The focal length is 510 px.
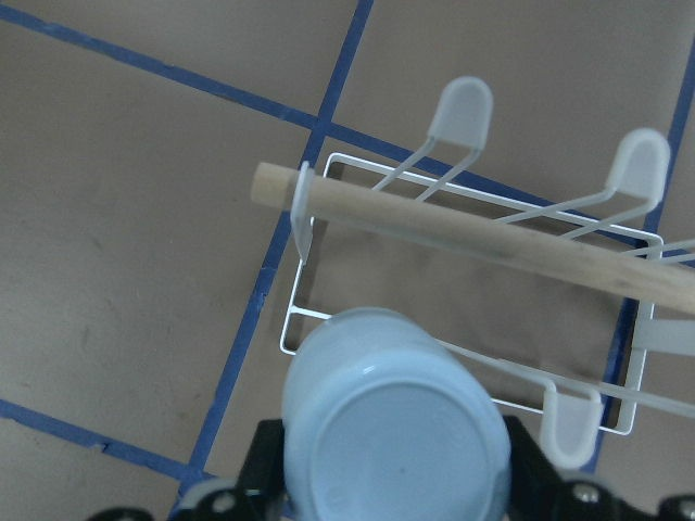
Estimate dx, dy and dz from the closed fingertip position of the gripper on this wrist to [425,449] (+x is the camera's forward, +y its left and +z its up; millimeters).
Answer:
(-34, -7, 10)

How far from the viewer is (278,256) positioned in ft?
1.07

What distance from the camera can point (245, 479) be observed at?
0.392 feet

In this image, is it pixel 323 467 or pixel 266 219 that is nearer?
pixel 323 467

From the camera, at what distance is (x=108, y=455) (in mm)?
307

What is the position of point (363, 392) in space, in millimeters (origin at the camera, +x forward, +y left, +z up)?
(126, -3, -33)

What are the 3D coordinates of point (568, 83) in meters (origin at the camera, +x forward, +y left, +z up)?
(0.352, -0.152, 0.124)

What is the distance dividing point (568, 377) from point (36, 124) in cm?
38.3

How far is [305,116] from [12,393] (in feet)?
0.83

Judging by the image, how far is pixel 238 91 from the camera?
338mm

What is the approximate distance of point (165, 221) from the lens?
325mm

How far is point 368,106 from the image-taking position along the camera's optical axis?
34.1cm

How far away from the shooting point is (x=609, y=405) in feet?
1.07

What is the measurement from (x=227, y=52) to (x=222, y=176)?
86 mm

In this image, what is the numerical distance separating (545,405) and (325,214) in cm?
9.9

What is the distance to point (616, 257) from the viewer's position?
15.9cm

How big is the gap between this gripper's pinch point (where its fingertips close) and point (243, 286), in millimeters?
186

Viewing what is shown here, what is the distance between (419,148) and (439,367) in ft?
0.78

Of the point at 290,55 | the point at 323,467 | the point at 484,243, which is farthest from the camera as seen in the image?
the point at 290,55

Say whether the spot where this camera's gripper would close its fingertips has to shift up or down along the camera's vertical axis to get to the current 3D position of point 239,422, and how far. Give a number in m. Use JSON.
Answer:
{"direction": "down", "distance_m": 0.043}

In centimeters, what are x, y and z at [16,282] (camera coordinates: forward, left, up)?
(31.6, 20.9, -1.4)

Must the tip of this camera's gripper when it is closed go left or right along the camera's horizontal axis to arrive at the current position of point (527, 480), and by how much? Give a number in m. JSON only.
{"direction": "right", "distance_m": 0.031}

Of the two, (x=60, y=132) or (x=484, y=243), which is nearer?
(x=484, y=243)

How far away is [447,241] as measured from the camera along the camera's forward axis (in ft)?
0.52

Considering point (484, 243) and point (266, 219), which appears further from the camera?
point (266, 219)

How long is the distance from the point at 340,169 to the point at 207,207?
90mm

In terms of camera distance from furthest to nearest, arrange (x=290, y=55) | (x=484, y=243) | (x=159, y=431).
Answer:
1. (x=290, y=55)
2. (x=159, y=431)
3. (x=484, y=243)
